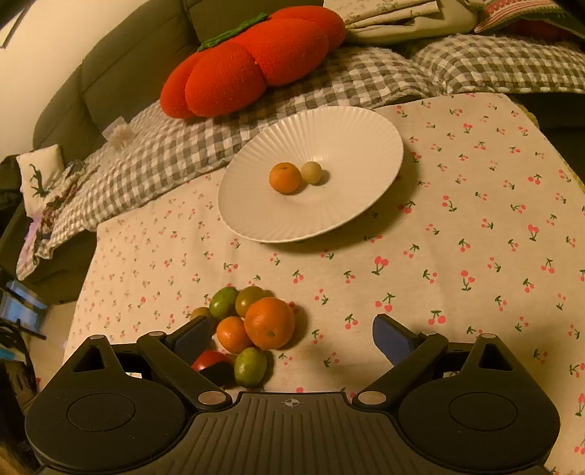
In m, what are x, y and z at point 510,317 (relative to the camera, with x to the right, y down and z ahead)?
(0.165, 0.049, 0.154)

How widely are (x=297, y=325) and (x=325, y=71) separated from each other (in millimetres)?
378

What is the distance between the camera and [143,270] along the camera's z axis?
1.190ft

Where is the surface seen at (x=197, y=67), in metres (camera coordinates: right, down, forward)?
(-0.148, -0.288, 0.335)

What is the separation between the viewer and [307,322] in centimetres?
22.5

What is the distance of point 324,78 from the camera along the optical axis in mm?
356

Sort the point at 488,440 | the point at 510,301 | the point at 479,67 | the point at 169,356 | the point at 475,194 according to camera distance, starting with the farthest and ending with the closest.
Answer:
the point at 479,67, the point at 475,194, the point at 510,301, the point at 169,356, the point at 488,440

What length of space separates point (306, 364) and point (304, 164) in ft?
0.765

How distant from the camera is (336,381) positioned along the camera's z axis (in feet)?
0.615

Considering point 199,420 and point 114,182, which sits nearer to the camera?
point 199,420

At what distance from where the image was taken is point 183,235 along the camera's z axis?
0.356 m

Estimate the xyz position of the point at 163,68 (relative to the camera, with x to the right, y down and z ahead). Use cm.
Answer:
(-44.1, -62.8, 69.9)

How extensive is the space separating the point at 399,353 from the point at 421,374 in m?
0.034

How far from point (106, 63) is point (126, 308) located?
101.1 cm

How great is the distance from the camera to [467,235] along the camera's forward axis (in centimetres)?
20.4

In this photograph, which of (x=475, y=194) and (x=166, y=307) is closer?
(x=475, y=194)

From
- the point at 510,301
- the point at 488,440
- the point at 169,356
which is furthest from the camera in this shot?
the point at 510,301

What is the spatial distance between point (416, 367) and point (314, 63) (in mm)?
404

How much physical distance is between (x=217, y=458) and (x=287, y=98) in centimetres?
42.8

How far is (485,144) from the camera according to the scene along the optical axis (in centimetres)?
23.8

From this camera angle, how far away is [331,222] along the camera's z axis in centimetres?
23.0

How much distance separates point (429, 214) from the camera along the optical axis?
0.756 ft

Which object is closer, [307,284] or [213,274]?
[307,284]
